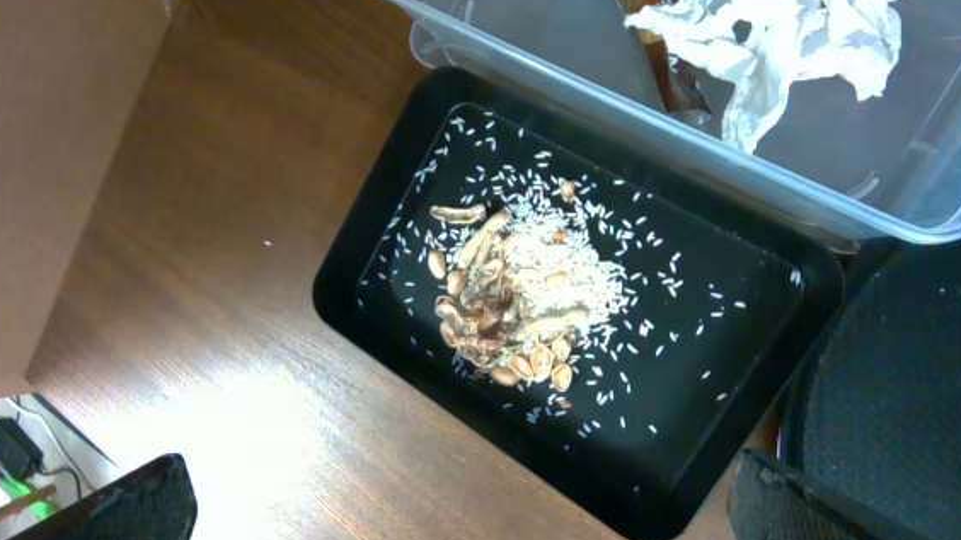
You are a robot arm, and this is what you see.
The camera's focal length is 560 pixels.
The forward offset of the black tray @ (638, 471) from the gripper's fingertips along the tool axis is 185 millimetres.
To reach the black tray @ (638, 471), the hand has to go right.
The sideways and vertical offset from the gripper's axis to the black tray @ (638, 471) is 106 millimetres right and 179 millimetres down.
